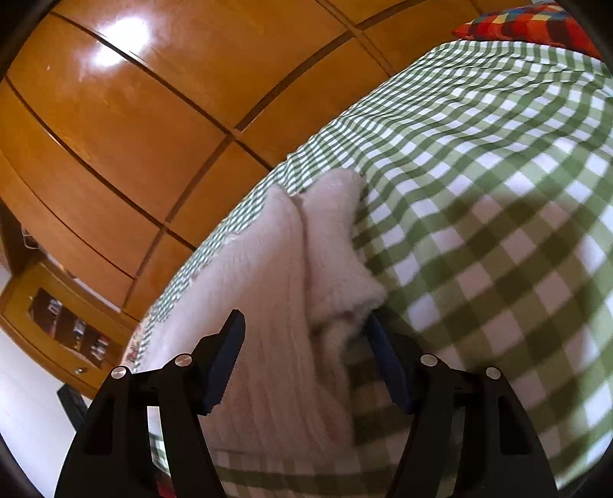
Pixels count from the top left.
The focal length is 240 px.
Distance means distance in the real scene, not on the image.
Question: Let me check the distance from pixel x=271, y=372 to pixel x=114, y=190. A rough figure will do.
Answer: 31 inches.

Question: How far is pixel x=307, y=216 from pixel x=114, y=155? A rough figure will do.
Answer: 27 inches.

Question: What's the as-the-crow-flies distance from pixel x=266, y=83 to pixel x=104, y=274? A rough figure will do.
Answer: 41 inches.

Question: What distance is pixel x=266, y=83 from the camera at? A rough figure will do.
Answer: 16 inches.

Question: Check which of pixel x=271, y=372 and pixel x=307, y=216 is farther from the camera.
Answer: Pixel x=307, y=216.

Question: Of pixel x=114, y=155 and pixel x=104, y=274, which is a longer way from the camera?
Answer: Pixel x=104, y=274.

